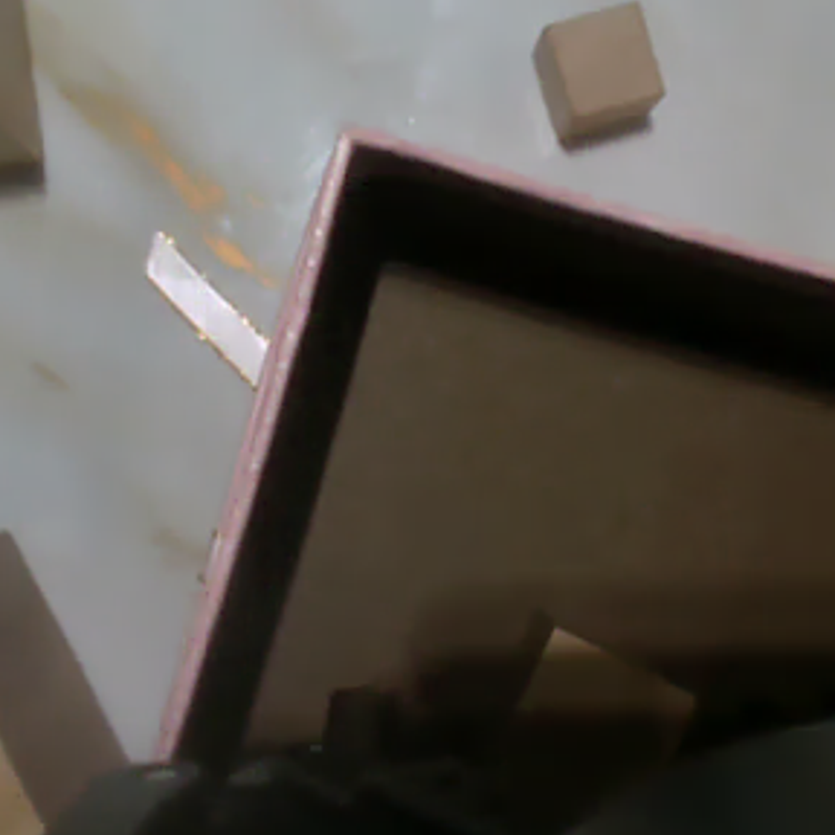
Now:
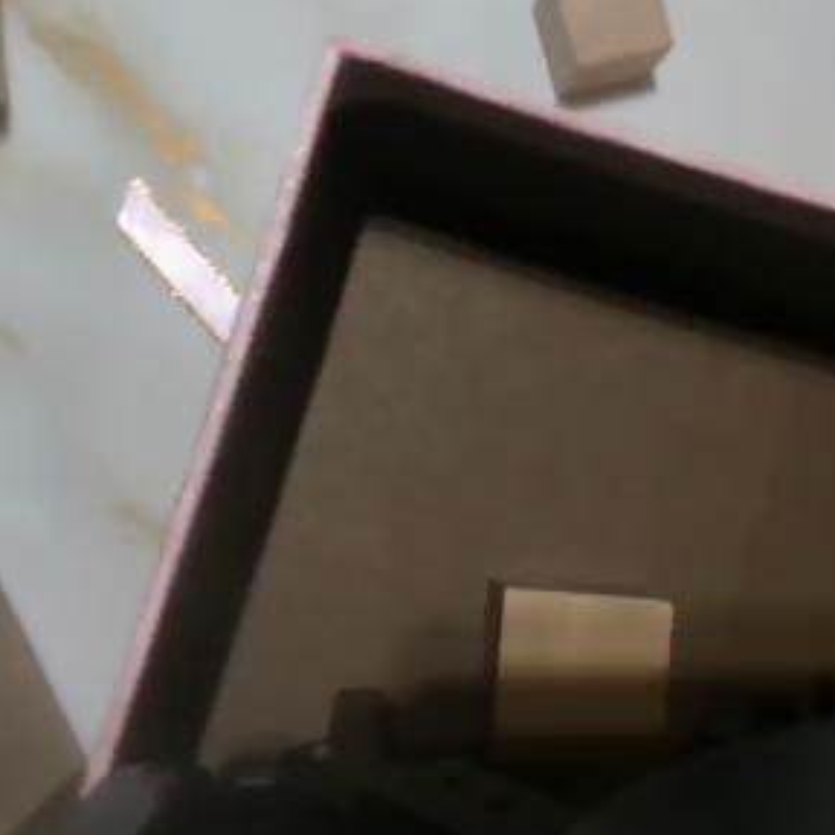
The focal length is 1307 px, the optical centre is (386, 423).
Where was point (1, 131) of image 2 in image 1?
[37, 187]
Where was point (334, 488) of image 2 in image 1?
[357, 516]
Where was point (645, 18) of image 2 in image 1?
[638, 70]
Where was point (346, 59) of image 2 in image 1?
[358, 148]
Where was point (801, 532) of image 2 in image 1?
[797, 548]
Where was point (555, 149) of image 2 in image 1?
[553, 217]
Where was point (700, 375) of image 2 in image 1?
[699, 402]
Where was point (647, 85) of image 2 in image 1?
[644, 125]
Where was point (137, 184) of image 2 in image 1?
[161, 236]
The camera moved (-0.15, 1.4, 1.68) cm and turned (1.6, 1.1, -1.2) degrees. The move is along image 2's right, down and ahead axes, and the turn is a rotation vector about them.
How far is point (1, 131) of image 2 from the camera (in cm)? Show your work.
Match in image 1: (37, 187)
Lens distortion: small
With the camera's turn undone = (37, 187) rotated by (-1.6, -1.1, 1.2) degrees = (16, 216)
Parallax in y = 216 - 131 = 85 px
Pixels from centre = 216 - 423 = -207 px
Depth = (focal length * move down - pixels from centre * move ahead) / parallax = (1307 * 1.4 - (-207) * 1.68) / 85 = (1829.8 - (-347.76)) / 85 = 2177.56 / 85 = 25.6 cm
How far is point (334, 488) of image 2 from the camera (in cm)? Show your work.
Match in image 1: (357, 516)
Lens distortion: small
With the camera's turn undone = (357, 516) rotated by (-1.6, -1.1, 1.2) degrees = (329, 552)
Parallax in y = 552 - 488 = 64 px
Pixels from centre = 552 - 423 = 129 px
Depth = (focal length * move down - pixels from centre * move ahead) / parallax = (1307 * 1.4 - 129 * 1.68) / 64 = (1829.8 - 216.72) / 64 = 1613.08 / 64 = 25.2 cm
